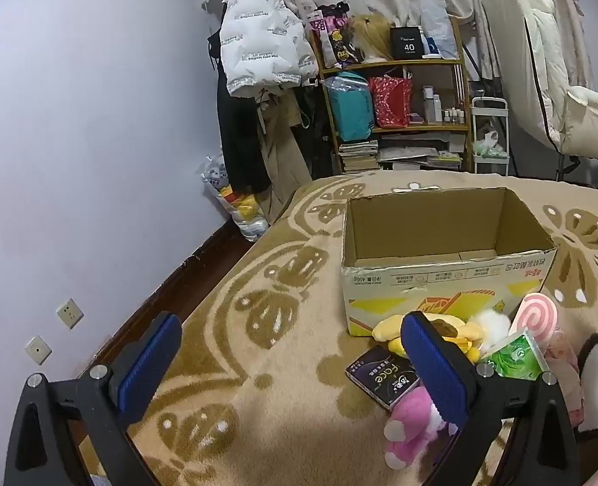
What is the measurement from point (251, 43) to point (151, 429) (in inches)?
43.46

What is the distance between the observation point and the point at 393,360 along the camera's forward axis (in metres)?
0.240

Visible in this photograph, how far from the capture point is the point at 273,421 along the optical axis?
0.224 meters

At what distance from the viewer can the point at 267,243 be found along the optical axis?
53.3cm

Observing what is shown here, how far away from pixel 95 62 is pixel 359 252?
1.161m

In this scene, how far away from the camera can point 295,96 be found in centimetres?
117.0

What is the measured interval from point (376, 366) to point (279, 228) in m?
0.388

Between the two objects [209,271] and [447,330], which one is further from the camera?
[209,271]

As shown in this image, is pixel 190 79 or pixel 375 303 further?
pixel 190 79

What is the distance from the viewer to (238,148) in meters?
1.104

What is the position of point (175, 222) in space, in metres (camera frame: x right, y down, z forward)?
(-0.568, -0.092, 1.137)

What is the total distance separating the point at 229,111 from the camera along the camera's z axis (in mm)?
1044

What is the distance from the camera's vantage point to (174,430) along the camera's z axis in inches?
9.00

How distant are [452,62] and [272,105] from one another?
86.7cm

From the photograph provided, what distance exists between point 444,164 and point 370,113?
0.448 m

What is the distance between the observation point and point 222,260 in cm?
135.2

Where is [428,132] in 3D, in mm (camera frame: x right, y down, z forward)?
(643, -539, 1127)

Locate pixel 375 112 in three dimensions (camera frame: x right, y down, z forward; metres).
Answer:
(0.366, -0.613, 1.117)

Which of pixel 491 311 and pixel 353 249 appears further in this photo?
pixel 353 249

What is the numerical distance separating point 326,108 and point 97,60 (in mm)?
1099

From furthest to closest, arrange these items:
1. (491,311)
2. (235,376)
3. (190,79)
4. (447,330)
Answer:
(190,79)
(235,376)
(491,311)
(447,330)

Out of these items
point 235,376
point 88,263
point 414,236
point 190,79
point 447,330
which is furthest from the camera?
point 190,79

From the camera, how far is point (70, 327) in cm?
67.6
